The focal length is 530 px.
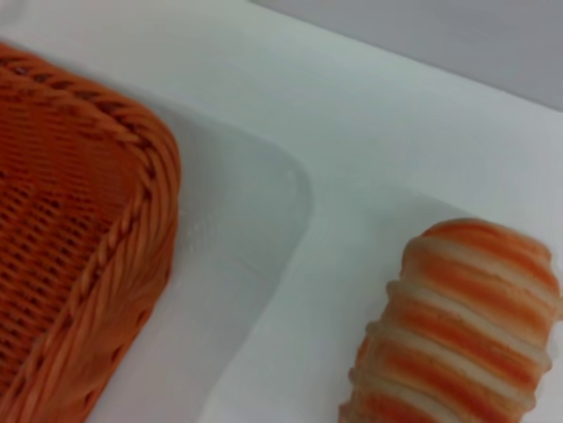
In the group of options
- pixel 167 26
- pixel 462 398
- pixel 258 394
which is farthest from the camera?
pixel 167 26

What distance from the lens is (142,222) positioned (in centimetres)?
17.2

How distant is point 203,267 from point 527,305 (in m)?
0.147

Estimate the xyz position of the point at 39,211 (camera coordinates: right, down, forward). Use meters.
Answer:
(-0.131, -0.001, 0.283)

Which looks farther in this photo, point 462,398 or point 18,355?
point 18,355

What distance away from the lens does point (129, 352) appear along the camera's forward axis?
253 mm

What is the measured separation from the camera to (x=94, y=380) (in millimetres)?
223

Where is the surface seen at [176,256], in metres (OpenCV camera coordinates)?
(-0.056, 0.022, 0.268)

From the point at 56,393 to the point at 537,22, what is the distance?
0.761 ft

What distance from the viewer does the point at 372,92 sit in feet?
0.915

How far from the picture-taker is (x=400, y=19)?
0.871 ft

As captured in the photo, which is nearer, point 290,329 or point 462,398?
point 462,398

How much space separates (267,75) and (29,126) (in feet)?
0.408

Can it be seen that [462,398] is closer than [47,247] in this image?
Yes

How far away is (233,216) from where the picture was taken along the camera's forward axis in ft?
0.881

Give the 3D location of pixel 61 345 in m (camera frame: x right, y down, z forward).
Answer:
(-0.067, 0.039, 0.159)

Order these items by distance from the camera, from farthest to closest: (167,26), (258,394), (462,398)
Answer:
(167,26) → (258,394) → (462,398)

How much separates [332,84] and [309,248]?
0.305 ft

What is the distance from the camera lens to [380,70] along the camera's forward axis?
0.929 ft

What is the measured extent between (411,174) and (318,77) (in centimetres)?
7.6

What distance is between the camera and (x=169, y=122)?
0.299m

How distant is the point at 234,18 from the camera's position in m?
0.317

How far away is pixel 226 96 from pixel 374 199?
10.4 cm
